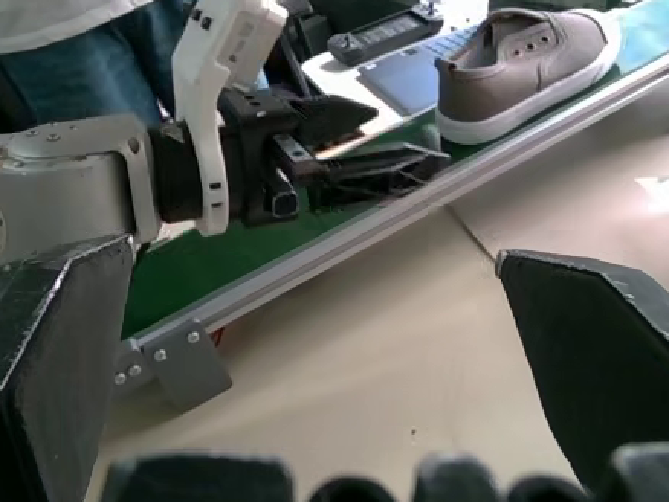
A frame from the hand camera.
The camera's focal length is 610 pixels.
**Answer this for the image: pixel (368, 237) closer to the camera than pixel (620, 319)?**
no

**Which is nearer in depth, pixel (469, 347) or pixel (300, 153)?**
pixel (300, 153)

**At what distance from the camera does pixel (323, 124) appear in millimetres?**
297

**Say the depth of pixel (649, 290). I need it in millimetres.**
77

**distance camera pixel (656, 431)
I need it in millimetres.**
70

**Could you work out the distance between pixel (300, 153) and pixel (368, 237) in millimetres?**
138

